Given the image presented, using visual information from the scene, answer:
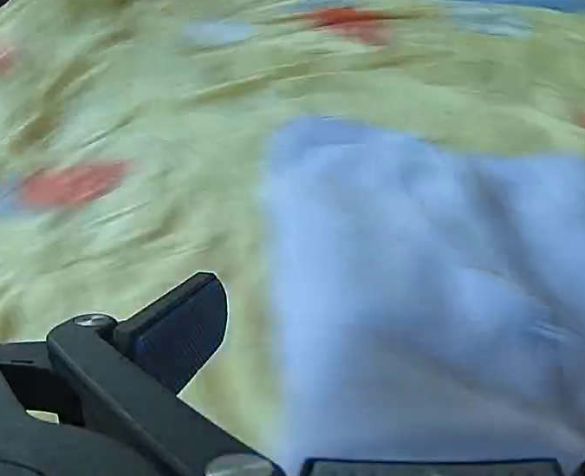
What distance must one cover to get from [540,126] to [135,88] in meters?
0.306

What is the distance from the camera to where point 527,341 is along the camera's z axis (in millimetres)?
262

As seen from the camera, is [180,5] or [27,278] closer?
[27,278]

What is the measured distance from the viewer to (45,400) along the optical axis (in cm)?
9.9

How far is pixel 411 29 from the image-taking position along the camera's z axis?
25.21 inches

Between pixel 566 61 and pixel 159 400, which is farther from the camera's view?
pixel 566 61

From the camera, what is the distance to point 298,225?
334mm

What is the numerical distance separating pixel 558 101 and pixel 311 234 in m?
0.288

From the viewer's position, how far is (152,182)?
374 millimetres

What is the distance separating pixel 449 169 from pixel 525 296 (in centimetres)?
11.9

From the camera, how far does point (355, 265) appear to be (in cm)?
30.9

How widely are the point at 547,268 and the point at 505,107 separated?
0.209 metres

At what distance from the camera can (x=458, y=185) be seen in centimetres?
36.8

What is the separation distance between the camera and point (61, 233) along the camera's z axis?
0.327 meters

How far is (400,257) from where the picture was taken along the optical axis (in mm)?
315

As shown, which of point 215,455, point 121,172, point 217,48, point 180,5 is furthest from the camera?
point 180,5

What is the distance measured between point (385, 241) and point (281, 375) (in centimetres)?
10.3

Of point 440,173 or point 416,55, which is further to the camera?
point 416,55

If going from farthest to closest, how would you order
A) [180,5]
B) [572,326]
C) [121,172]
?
[180,5], [121,172], [572,326]

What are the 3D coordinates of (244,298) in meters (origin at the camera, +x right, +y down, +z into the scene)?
(-0.022, 0.028, 0.294)

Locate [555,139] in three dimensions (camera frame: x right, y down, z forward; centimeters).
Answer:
(18.7, -6.8, 43.2)

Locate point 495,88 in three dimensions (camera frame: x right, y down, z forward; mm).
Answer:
(169, -125, 515)

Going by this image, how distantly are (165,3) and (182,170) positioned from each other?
0.347 meters
